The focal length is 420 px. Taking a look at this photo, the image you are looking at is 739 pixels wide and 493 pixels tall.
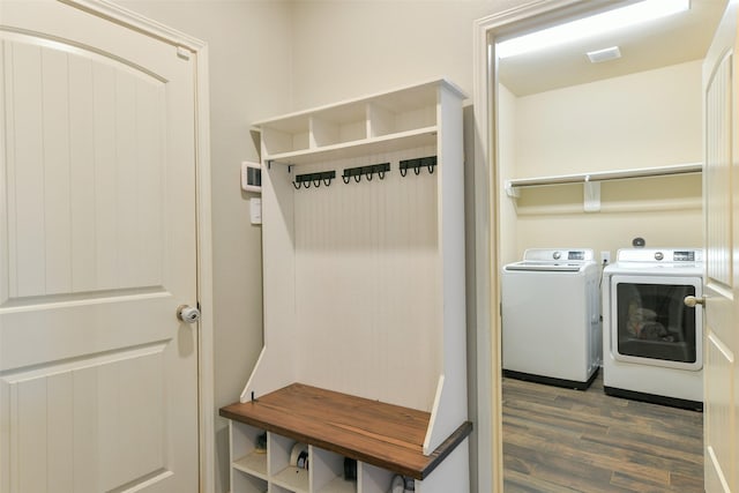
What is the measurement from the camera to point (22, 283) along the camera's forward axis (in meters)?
1.29

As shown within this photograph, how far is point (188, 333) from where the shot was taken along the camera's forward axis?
172 cm

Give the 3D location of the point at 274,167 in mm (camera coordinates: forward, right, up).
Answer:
(2012, -454, 374)

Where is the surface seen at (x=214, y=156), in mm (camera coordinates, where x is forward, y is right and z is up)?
(1822, -670, 389)

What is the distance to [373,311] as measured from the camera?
1.87m

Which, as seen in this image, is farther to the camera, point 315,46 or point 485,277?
point 315,46

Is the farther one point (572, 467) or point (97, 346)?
point (572, 467)

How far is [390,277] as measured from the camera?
182cm

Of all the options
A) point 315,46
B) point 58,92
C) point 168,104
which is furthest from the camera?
point 315,46

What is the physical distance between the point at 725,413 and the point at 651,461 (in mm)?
1181

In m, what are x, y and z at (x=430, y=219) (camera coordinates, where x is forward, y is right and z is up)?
(1.71, 0.25, 0.11)

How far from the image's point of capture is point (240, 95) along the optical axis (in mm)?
1942

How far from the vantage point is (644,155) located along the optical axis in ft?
12.1

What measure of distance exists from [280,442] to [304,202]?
1080 mm

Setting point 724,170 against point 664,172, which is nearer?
point 724,170

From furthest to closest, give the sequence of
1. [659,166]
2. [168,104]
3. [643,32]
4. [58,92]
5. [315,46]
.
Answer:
[659,166] → [643,32] → [315,46] → [168,104] → [58,92]

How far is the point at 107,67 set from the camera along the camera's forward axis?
1490 millimetres

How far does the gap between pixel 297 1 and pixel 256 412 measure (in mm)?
2001

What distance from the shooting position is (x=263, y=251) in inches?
77.7

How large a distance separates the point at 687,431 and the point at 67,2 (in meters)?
3.87

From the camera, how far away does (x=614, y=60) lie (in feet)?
11.3

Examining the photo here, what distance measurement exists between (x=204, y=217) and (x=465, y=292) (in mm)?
1115

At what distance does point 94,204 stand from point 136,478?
3.32ft
